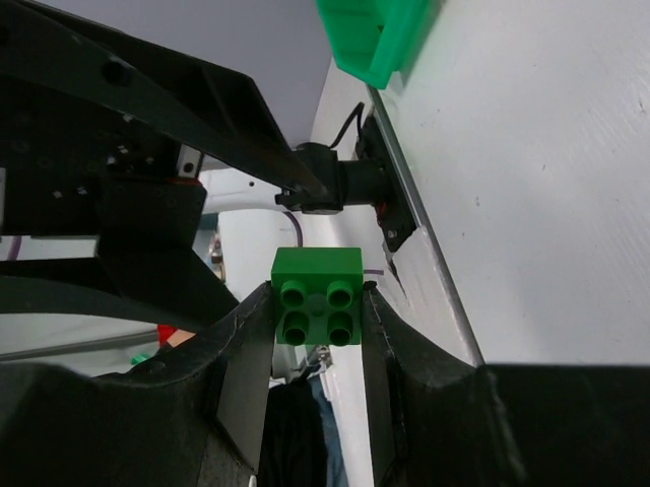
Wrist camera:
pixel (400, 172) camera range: 515 mm.
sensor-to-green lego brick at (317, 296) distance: 138 mm.
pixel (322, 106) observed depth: 792 mm.
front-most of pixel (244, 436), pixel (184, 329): Pixel (244, 436).
